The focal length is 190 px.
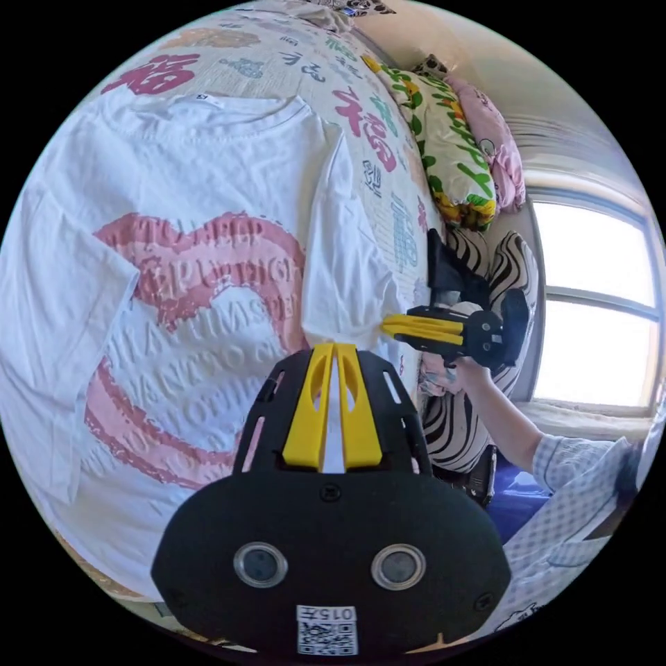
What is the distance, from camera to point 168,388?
9.8 centimetres

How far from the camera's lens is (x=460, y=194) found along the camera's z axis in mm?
473

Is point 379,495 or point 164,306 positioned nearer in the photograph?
point 379,495

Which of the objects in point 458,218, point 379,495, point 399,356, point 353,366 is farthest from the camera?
point 458,218

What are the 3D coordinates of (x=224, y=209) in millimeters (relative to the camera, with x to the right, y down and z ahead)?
(-82, -96, 110)

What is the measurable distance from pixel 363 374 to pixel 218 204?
0.153m

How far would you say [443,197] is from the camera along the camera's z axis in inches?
20.91

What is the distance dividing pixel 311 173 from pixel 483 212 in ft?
2.663

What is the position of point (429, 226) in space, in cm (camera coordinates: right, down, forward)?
(28.9, -35.4, 50.5)

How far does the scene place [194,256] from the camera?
102mm

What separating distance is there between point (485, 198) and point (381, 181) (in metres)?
0.579

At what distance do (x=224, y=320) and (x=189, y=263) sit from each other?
4.7 centimetres

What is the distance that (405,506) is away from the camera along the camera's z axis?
0.134ft

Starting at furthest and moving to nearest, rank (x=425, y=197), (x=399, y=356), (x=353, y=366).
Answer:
1. (x=425, y=197)
2. (x=399, y=356)
3. (x=353, y=366)

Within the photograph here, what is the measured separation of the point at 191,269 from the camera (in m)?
0.103

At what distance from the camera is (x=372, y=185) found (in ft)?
0.812

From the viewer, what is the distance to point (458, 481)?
531mm

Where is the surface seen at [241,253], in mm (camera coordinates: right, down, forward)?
(-70, -64, 126)

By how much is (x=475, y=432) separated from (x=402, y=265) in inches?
22.10

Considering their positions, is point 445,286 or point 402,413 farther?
point 445,286

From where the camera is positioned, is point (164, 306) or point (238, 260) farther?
point (238, 260)

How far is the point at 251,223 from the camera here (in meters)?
0.127

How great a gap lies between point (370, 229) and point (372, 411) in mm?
242
